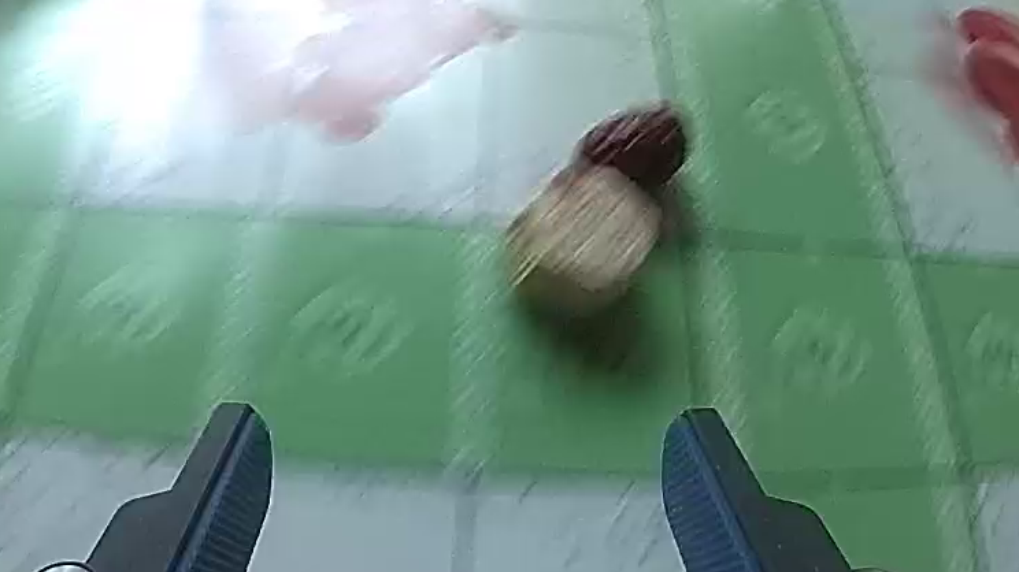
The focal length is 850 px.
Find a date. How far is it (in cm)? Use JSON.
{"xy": [632, 140], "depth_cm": 18.2}
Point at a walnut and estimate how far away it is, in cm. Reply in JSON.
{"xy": [584, 236], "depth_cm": 16.5}
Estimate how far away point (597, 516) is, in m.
0.150
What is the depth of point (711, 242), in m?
0.189
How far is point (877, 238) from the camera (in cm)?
19.3
